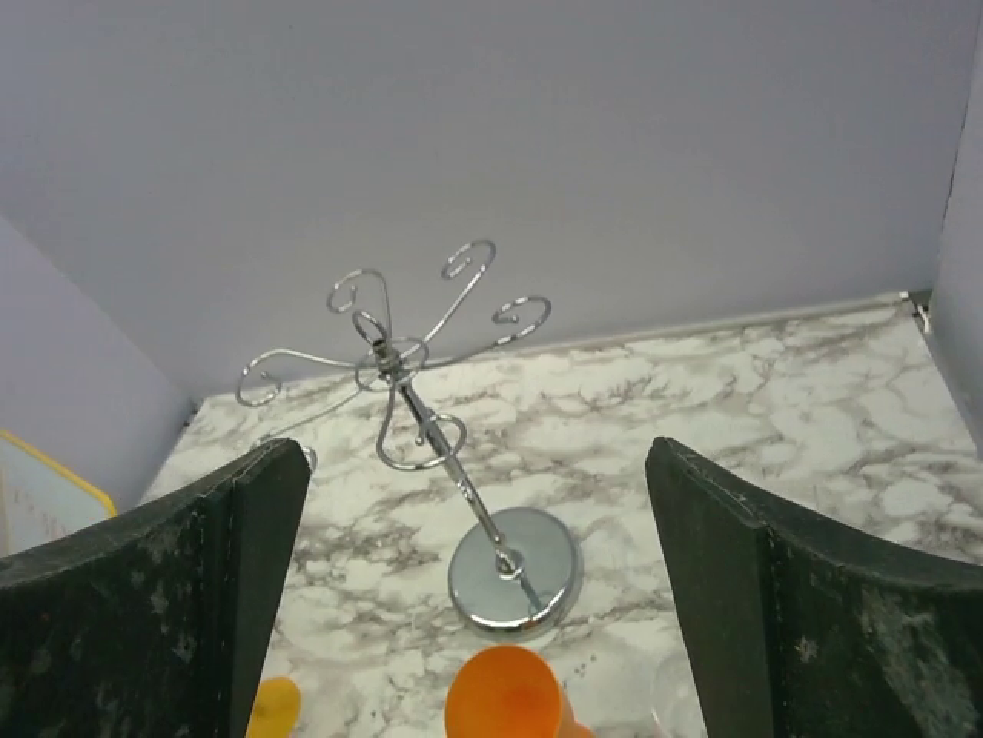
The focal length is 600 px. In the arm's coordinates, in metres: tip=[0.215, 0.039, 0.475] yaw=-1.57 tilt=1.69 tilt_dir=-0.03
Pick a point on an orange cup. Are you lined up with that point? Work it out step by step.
Orange cup: pixel (507, 692)
Going straight down, the gripper lands: below the picture
Offset right in the picture ≈ -0.096 m
Offset up in the picture ≈ 0.065 m
Picture right, in the arm's axes = (cos(yaw), sin(yaw)) = (cos(-1.57), sin(-1.57)) = (0.001, -1.000)
Picture up, in the arm's axes = (-sin(yaw), cos(yaw)) = (1.000, 0.001)
Move = offset right * picture right + offset up * picture up = -0.096 * (0.001, -1.000) + 0.065 * (1.000, 0.001) = (0.065, 0.096) m
New position = tip + move = (0.215, 0.039) + (0.065, 0.096) = (0.280, 0.135) m
Length of the move = sqrt(0.065^2 + 0.096^2) = 0.116 m
Lined up (within 0.02 m)? 0.116 >= 0.02, so no
